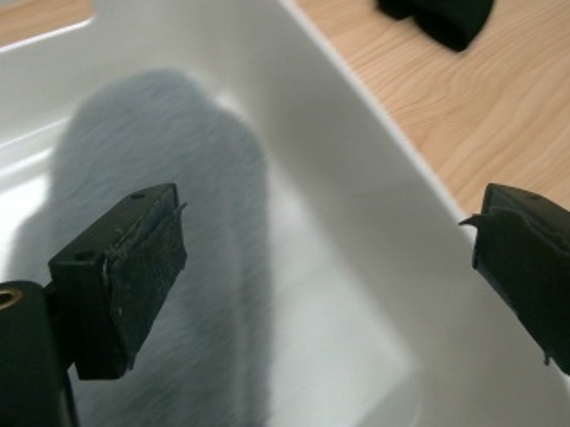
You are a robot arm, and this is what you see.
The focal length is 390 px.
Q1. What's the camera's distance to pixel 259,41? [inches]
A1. Roughly 8.0 in from the viewpoint.

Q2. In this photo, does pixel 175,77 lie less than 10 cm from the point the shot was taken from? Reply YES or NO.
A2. NO

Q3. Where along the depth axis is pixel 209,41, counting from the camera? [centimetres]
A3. Pixel 209,41 sits about 23.0 cm away.

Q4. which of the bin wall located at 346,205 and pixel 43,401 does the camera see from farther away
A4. the bin wall located at 346,205

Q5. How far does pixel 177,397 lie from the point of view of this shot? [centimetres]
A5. Its depth is about 19.0 cm.

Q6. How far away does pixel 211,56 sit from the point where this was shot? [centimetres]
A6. 23.9 cm or so.

